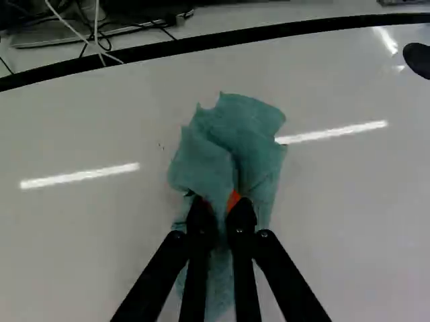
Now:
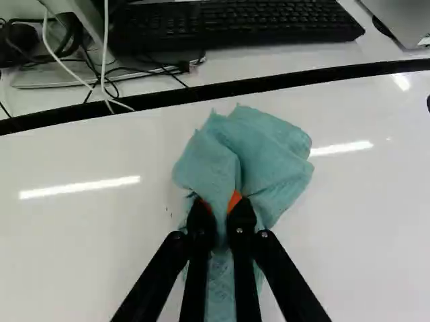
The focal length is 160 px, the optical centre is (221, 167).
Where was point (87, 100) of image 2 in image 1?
[82, 55]
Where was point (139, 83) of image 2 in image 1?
[130, 37]
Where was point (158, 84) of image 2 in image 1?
[148, 37]
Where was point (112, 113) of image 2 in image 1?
[104, 65]
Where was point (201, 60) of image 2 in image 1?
[188, 14]
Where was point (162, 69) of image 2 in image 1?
[152, 23]
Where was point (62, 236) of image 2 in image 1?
[67, 167]
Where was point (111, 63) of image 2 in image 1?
[104, 19]
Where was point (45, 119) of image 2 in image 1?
[45, 74]
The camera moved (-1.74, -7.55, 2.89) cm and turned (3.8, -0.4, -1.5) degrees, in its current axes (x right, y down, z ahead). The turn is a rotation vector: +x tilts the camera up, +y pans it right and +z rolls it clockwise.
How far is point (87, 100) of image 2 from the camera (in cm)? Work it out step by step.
Match in image 1: (82, 55)
Lens distortion: too large to triangulate
Estimated depth ≈ 25.3 cm
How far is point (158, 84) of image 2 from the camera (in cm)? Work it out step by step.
Match in image 1: (148, 37)
Lens distortion: small
Without the rotation = (148, 37) rotated by (-3.8, 0.4, 1.5) degrees = (156, 52)
Disparity in y = 52 - 84 = -32 px
Pixels from centre = 52 - 167 = -115 px
Depth = (focal length · move down - pixels from centre · move ahead) / disparity = (160 · (-7.55) - (-115) · 2.89) / (-32) = (-1208 - (-332.35)) / (-32) = -875.65 / (-32) = 27.4 cm
